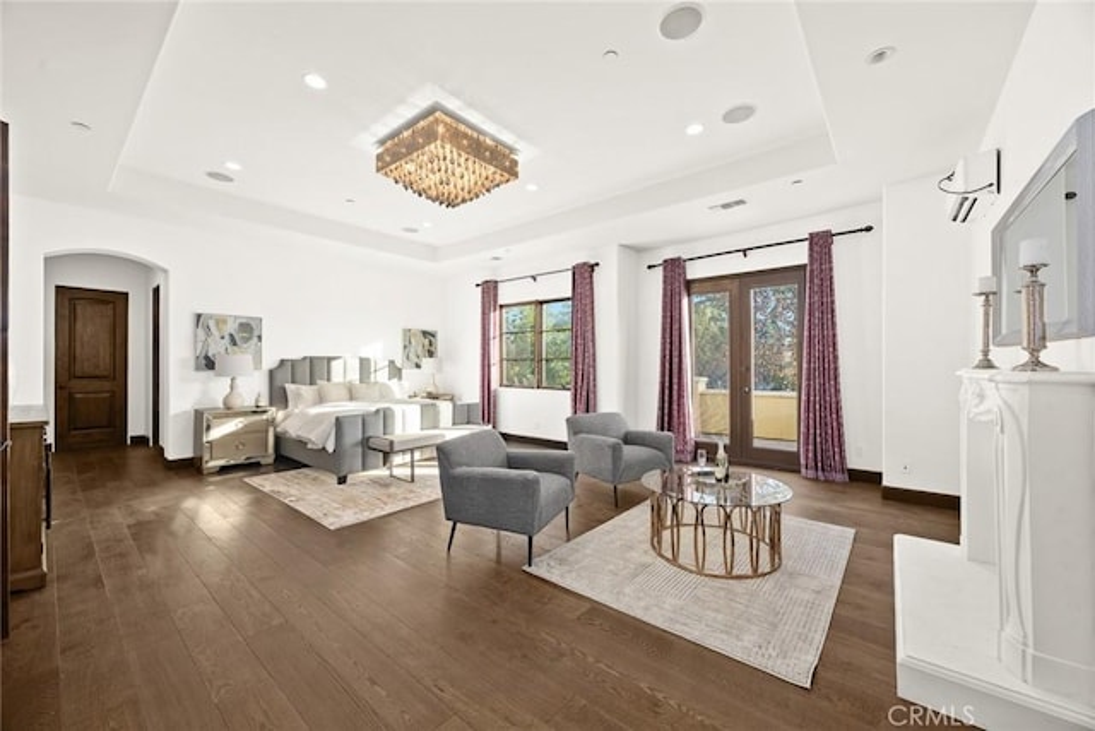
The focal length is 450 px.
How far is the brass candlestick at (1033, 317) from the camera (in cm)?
162.0
